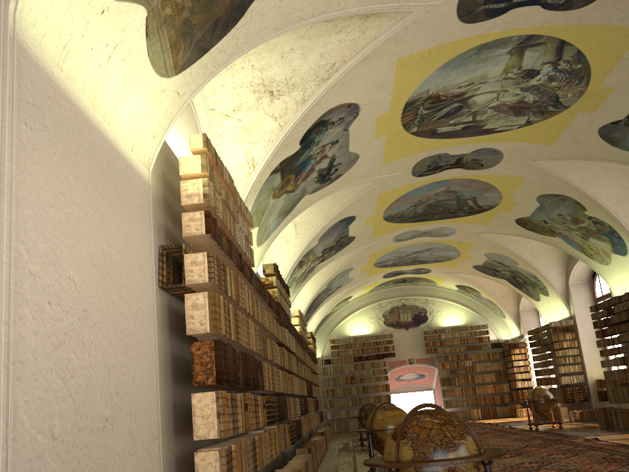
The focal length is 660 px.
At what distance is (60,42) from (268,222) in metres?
9.41

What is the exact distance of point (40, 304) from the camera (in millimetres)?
4224

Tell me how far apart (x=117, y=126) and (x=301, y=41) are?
15.3 ft

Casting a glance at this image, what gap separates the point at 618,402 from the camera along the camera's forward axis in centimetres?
2072

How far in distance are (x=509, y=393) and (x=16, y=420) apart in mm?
34489

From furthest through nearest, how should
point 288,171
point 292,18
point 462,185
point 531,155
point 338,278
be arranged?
point 338,278 → point 462,185 → point 531,155 → point 288,171 → point 292,18

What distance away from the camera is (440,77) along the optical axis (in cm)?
1286

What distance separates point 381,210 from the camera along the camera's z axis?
2094 centimetres

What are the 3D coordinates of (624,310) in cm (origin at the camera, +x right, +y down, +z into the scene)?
(911, 218, 1980)

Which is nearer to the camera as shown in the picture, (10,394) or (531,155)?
(10,394)

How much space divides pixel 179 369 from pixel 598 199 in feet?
48.1

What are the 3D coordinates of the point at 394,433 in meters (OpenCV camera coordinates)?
(0.71, 1.78, 5.97)

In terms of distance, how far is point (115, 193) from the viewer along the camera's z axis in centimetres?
598

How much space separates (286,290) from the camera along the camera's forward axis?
18093mm

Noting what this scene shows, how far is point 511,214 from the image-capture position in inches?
883

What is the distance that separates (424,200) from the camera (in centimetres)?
2120

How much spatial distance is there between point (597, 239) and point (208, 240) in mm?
16517

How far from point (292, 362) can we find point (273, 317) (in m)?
2.76

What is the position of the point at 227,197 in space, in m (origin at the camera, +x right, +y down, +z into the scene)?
(-1.21, -0.53, 9.12)

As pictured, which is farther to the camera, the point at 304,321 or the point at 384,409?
the point at 304,321

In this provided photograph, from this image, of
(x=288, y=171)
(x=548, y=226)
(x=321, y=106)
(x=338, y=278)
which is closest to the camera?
(x=321, y=106)

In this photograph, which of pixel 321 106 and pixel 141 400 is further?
pixel 321 106

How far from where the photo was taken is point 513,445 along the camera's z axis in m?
17.4
